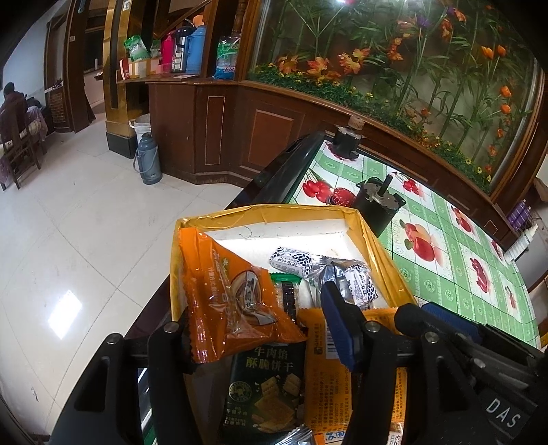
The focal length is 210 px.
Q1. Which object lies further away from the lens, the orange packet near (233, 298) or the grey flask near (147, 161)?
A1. grey flask

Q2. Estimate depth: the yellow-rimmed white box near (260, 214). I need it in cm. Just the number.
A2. 18.5

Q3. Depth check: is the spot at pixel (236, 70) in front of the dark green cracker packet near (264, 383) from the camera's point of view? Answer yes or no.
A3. no

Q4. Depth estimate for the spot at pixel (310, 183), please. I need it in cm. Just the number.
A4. 31.3

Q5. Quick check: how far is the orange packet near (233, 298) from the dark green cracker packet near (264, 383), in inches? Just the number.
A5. 2.5

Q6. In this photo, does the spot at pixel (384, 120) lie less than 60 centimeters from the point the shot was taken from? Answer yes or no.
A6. no

